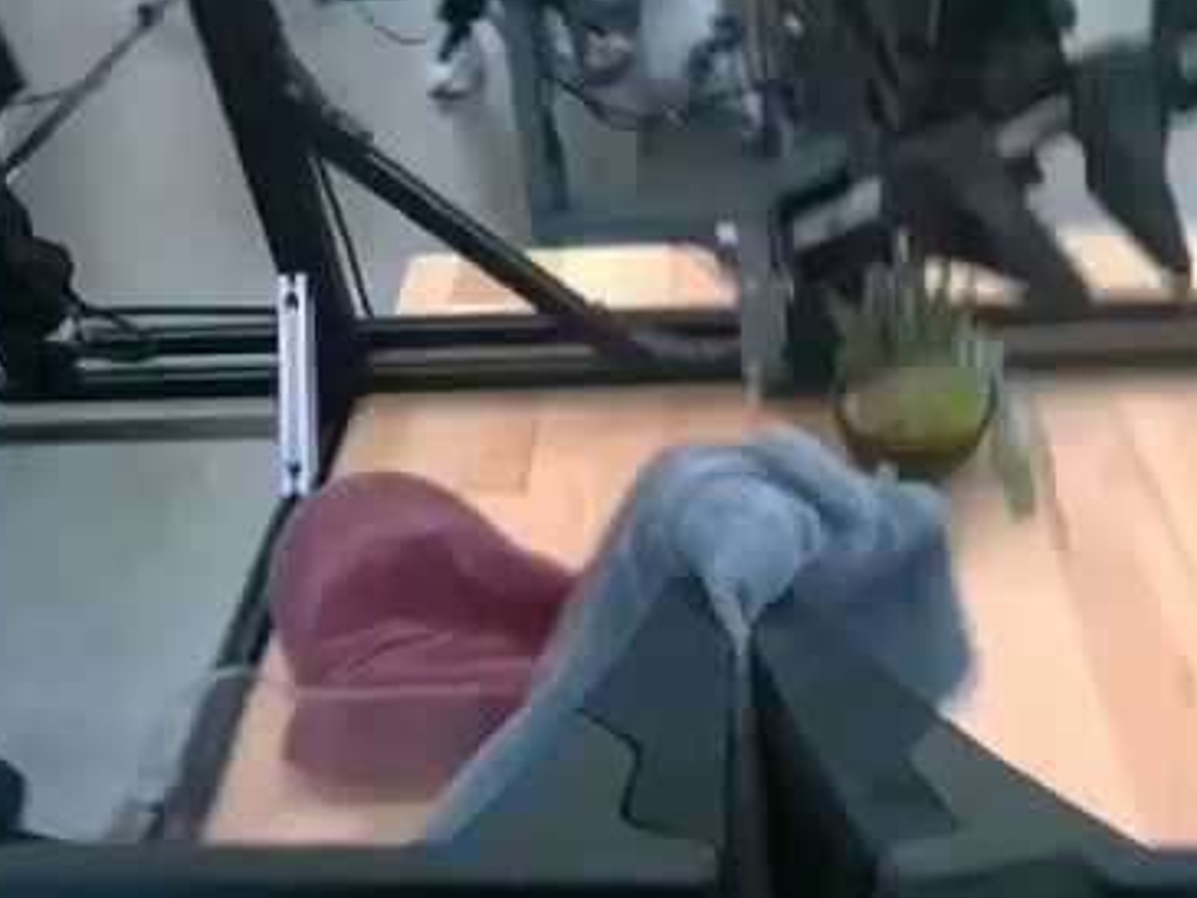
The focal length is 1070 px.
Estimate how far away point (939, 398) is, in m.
0.658
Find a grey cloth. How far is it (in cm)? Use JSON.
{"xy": [755, 519], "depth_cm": 10.9}
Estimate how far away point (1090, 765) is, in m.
0.544
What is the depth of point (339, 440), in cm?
77.4
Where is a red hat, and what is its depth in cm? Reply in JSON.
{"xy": [414, 601], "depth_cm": 59.7}
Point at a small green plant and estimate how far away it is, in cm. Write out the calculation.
Pixel: (923, 362)
Endpoints: (844, 416), (1006, 376)
Size in pixels = √((1006 − 844)² + (416 − 376)²) = 167 px
Real size ≈ 10.7 cm
Depth = focal length × real size / size in pixels = 1070 × 10.7 / 167 = 68.6 cm
